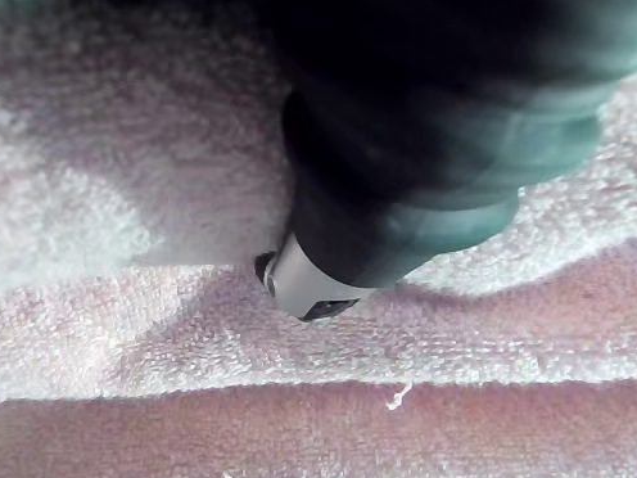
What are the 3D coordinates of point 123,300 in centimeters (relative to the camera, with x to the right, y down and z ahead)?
(-5.9, 1.8, 11.3)

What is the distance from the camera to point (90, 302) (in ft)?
0.366

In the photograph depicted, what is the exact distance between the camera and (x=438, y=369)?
0.129m

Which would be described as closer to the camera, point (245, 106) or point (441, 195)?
point (441, 195)

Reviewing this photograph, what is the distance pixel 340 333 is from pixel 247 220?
0.156 feet

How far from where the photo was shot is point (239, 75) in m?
0.086

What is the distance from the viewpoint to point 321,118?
0.223 feet

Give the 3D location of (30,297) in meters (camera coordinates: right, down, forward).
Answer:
(-0.084, 0.017, 0.108)

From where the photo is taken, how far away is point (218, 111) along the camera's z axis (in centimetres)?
9.1

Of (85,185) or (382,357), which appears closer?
(85,185)

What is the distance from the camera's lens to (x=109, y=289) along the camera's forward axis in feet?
0.366

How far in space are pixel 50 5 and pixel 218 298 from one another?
0.273 feet

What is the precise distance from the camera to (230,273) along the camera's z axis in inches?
4.55

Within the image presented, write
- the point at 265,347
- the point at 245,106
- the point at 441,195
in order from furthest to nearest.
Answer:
the point at 265,347, the point at 245,106, the point at 441,195

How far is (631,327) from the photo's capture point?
0.125 m

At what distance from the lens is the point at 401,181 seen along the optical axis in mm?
67

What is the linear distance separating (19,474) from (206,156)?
12.4 cm

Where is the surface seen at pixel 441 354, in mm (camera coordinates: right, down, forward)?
(39, 37, 127)

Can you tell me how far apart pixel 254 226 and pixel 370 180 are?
0.046 meters

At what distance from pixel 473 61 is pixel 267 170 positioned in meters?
0.057

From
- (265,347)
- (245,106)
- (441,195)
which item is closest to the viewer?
(441,195)
